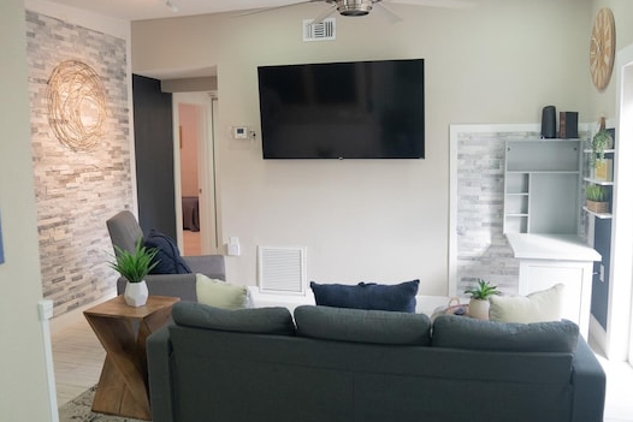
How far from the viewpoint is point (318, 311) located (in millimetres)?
2553

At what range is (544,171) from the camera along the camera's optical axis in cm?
465

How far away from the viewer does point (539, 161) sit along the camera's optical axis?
4.76 meters

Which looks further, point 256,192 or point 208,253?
point 208,253

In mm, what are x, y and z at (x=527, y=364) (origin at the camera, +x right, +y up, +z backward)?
(923, -672, -2349)

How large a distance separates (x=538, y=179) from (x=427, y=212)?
3.32ft

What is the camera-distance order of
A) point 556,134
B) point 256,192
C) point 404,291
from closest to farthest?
point 404,291, point 556,134, point 256,192

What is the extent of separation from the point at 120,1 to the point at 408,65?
262 cm

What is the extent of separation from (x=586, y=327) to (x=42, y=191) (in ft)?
14.6

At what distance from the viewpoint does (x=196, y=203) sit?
870 centimetres

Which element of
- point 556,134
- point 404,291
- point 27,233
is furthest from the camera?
point 556,134

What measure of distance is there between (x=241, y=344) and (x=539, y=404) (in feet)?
4.56

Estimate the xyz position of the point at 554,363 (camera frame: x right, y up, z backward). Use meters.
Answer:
(1.03, -0.66, -2.33)

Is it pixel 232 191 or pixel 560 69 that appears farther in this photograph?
pixel 232 191

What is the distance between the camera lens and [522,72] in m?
4.70

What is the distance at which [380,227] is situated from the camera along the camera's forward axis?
16.9ft

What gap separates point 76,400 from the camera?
136 inches

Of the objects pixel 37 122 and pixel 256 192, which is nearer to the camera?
pixel 37 122

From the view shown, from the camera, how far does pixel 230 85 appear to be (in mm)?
5417

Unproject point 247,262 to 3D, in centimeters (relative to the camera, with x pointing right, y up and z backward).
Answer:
(-71, -53, -559)

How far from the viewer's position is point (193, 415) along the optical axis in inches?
110

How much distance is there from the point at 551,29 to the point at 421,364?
3504 mm

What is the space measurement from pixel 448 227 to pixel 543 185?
2.98 feet
